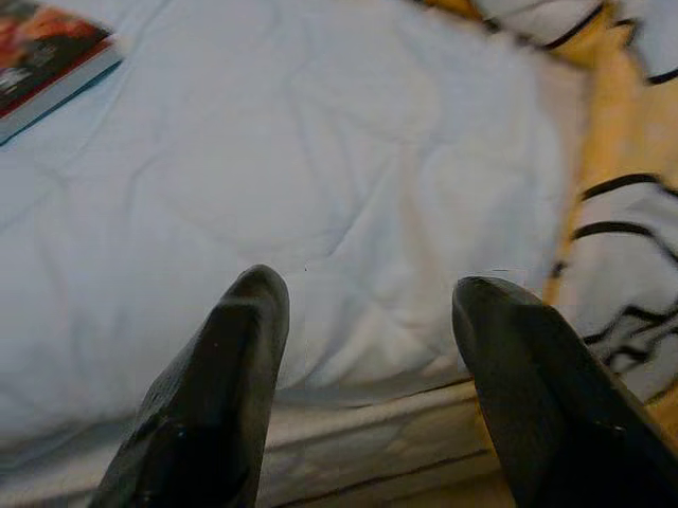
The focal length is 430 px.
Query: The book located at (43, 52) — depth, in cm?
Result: 28
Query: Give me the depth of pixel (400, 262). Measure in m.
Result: 0.25
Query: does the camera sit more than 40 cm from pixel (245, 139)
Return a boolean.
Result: False
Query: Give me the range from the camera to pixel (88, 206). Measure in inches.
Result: 9
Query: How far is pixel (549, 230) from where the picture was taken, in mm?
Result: 262
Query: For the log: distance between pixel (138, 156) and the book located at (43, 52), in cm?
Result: 10
